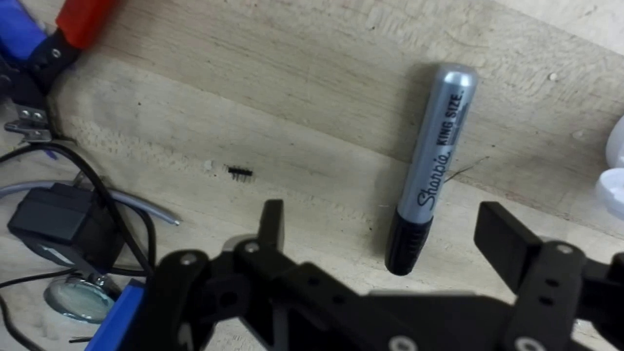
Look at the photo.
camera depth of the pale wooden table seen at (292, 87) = 194 millimetres.
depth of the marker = 188 millimetres.
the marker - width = 18 millimetres.
